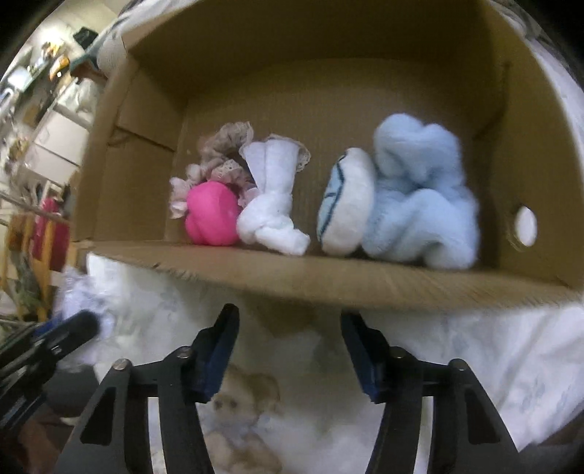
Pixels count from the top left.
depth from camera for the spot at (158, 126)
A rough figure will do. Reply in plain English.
It's 17 centimetres away.
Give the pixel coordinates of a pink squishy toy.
(212, 215)
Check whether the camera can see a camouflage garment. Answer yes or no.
no
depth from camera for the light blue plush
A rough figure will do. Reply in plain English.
Looks like 9 centimetres.
